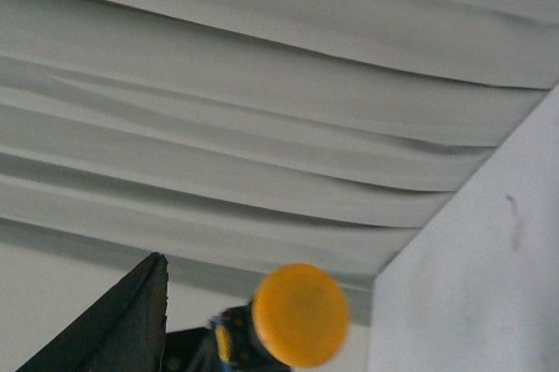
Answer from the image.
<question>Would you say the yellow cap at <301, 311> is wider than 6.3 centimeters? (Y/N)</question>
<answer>N</answer>
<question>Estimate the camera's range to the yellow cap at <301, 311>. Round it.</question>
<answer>approximately 18 centimeters</answer>
